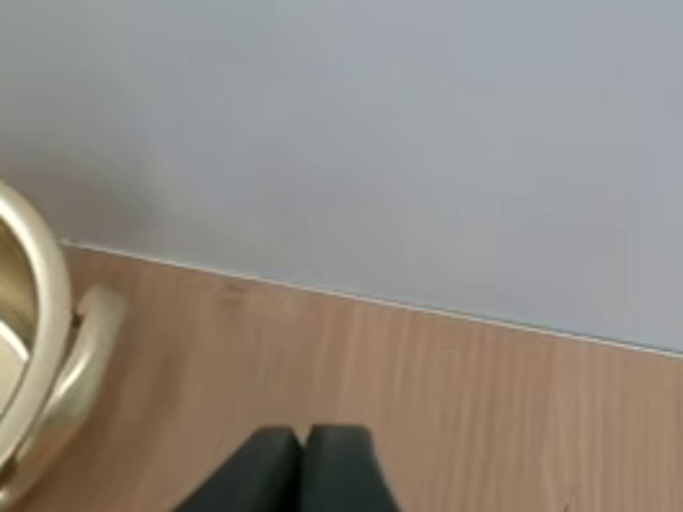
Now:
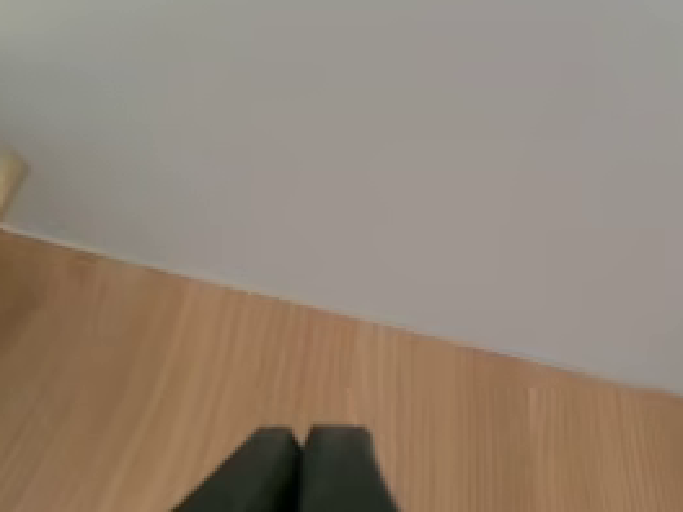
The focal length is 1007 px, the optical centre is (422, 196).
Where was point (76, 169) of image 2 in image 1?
[206, 198]
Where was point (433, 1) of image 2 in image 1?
[614, 7]
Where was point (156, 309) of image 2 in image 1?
[319, 347]
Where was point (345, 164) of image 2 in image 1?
[518, 186]
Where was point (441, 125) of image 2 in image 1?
[638, 143]
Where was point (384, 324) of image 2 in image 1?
[585, 331]
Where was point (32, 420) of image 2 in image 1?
out of view
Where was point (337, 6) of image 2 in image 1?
[482, 22]
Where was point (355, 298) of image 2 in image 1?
[549, 308]
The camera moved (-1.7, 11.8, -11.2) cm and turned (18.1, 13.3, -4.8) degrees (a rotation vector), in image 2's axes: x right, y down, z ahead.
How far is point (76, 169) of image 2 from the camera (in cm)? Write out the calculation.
Same point in image 1: (206, 198)
Lens distortion: small
With the camera's turn undone = (206, 198) rotated by (-18.1, -13.3, 4.8) degrees = (-91, 511)
Disparity in y = 511 − 169 = 342 px
Pixels from centre = 511 − 196 = 315 px
Depth = (focal length × move down − pixels from centre × move ahead) / disparity = (1007 × 11.8 − 315 × (-11.2)) / 342 = (11882.6 − (-3528)) / 342 = 15410.6 / 342 = 45.1 cm
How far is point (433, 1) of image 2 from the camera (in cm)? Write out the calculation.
Same point in image 1: (614, 7)
Lens distortion: small
With the camera's turn undone = (614, 7) rotated by (-18.1, -13.3, 4.8) degrees = (377, 336)
Disparity in y = 336 − 1 = 335 px
Pixels from centre = 336 − 196 = 140 px
Depth = (focal length × move down − pixels from centre × move ahead) / disparity = (1007 × 11.8 − 140 × (-11.2)) / 335 = (11882.6 − (-1568)) / 335 = 13450.6 / 335 = 40.2 cm
